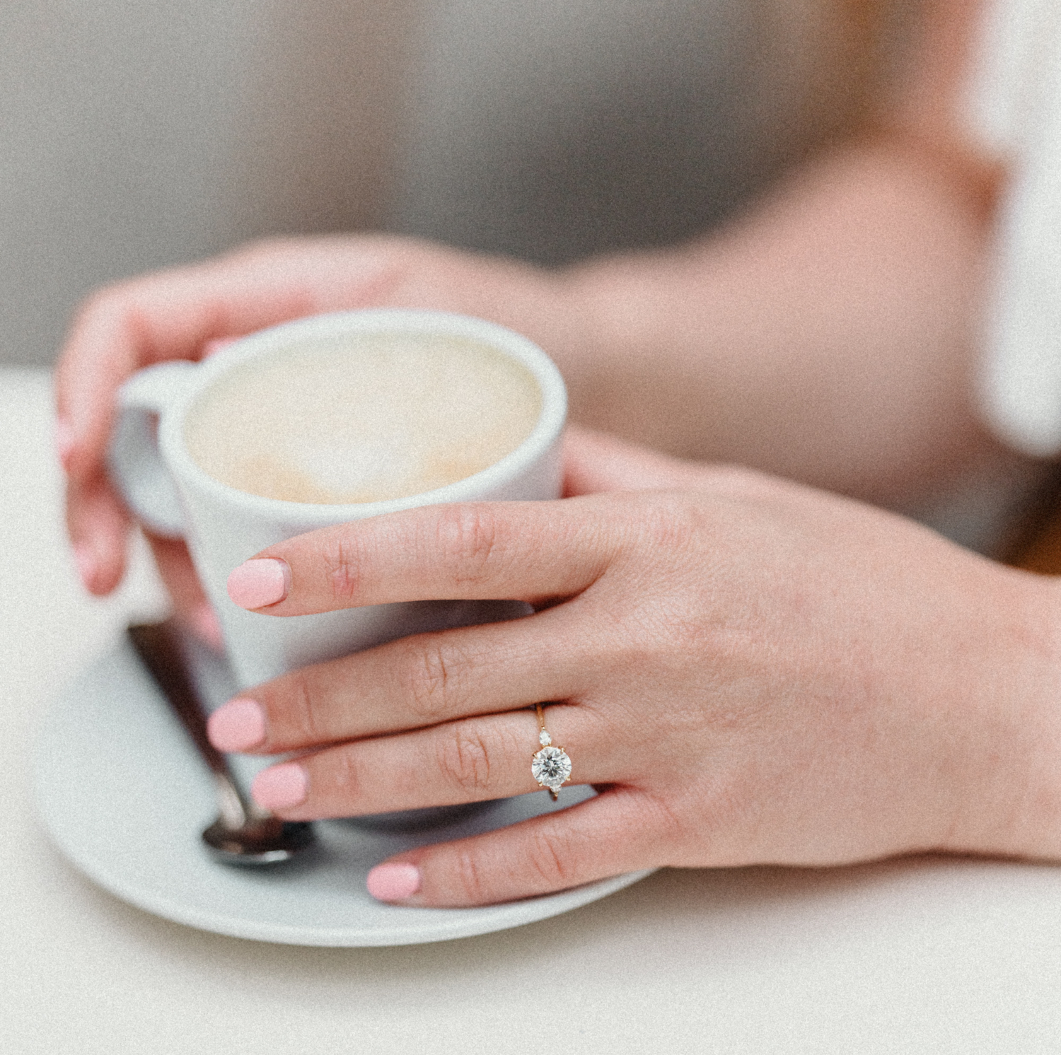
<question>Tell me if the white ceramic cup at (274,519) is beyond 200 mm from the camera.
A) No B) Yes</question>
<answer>B) Yes</answer>
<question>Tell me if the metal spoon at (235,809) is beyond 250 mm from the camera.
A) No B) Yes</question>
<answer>B) Yes</answer>
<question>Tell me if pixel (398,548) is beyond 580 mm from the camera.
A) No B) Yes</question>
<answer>A) No</answer>
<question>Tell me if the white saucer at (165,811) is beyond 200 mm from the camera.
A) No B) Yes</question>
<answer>B) Yes</answer>
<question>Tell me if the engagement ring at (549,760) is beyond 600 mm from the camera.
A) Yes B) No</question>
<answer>B) No</answer>
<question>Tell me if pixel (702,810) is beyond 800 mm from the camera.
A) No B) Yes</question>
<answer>A) No</answer>
